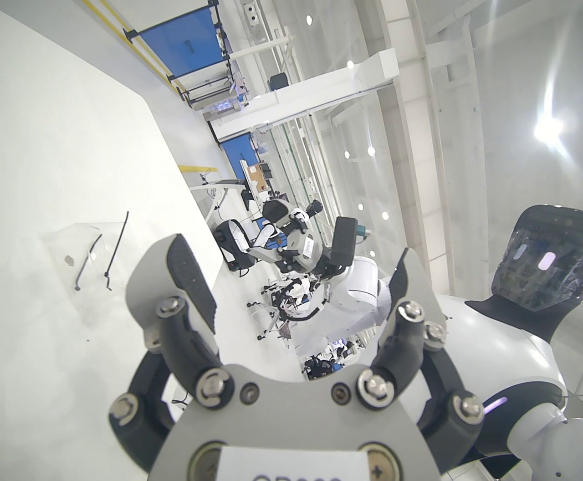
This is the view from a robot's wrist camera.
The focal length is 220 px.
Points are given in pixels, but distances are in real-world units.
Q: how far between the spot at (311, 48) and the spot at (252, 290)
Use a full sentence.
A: The spot at (311, 48) and the spot at (252, 290) are 5.48 metres apart.
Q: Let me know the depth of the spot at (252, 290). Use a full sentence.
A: The spot at (252, 290) is at a depth of 3.66 metres.
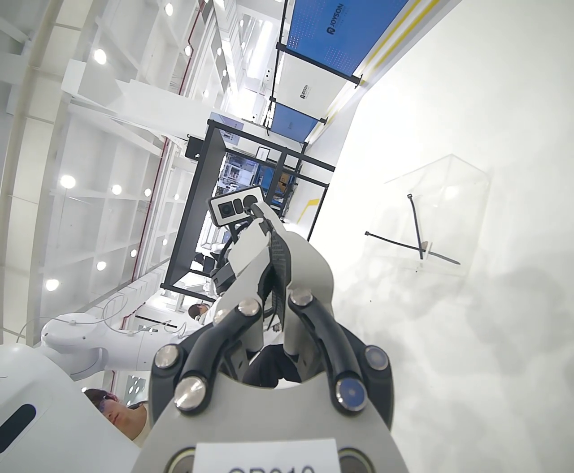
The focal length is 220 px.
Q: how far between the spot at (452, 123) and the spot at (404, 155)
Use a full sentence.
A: The spot at (452, 123) and the spot at (404, 155) are 0.08 metres apart.
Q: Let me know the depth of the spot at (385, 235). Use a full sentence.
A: The spot at (385, 235) is at a depth of 0.30 metres.
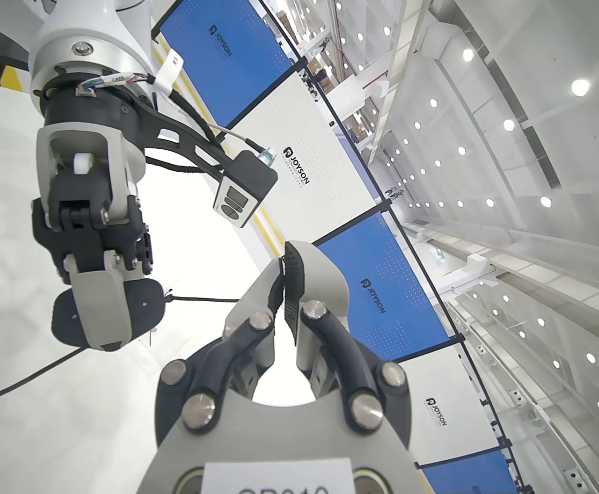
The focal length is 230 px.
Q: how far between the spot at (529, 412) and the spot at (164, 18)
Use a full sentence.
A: The spot at (529, 412) and the spot at (164, 18) are 7.39 metres apart.
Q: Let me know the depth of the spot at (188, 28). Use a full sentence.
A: The spot at (188, 28) is at a depth of 1.44 metres.
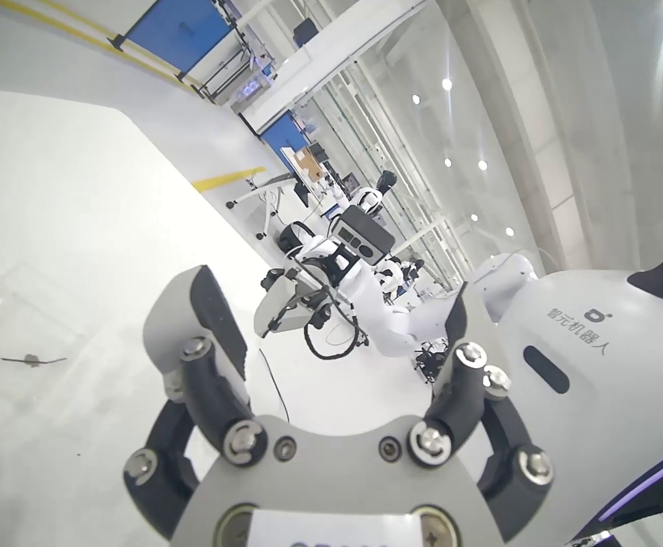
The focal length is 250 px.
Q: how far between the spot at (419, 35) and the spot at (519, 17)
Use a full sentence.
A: The spot at (419, 35) and the spot at (519, 17) are 1.81 metres apart.
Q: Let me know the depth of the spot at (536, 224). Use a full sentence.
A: The spot at (536, 224) is at a depth of 4.31 metres.
